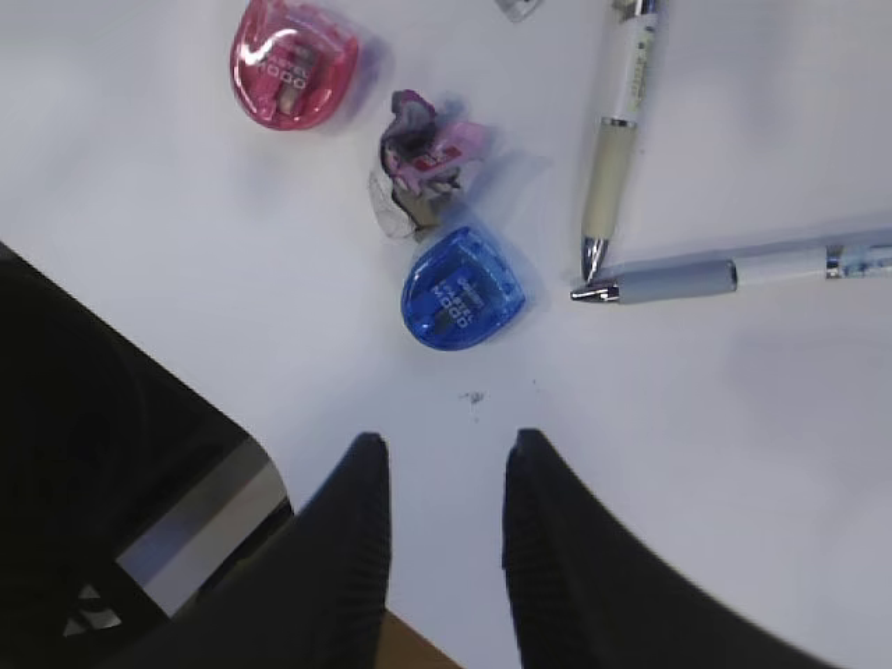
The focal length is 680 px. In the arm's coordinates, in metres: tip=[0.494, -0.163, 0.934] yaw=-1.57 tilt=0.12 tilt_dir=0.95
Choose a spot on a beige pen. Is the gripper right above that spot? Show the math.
Beige pen: at (623, 70)
Where the gripper would land: (470, 258)
Gap right in the image ≈ 0.048 m
Gap up in the image ≈ 0.061 m
Image right, in the arm's axes = (cos(yaw), sin(yaw)) = (cos(-1.57), sin(-1.57)) = (0.001, -1.000)
Image up, in the arm's axes = (-sin(yaw), cos(yaw)) = (1.000, 0.001)
Move = gap right · image right + gap up · image up = 0.048 · (0.001, -1.000) + 0.061 · (1.000, 0.001) = (0.061, -0.048) m
New position = tip + move = (0.494, -0.163) + (0.061, -0.048) = (0.555, -0.211) m
Distance to move = √(0.061² + (-0.048)²) = 0.078 m
Lined up (within 0.02 m)? 0.078 ≥ 0.02, so no
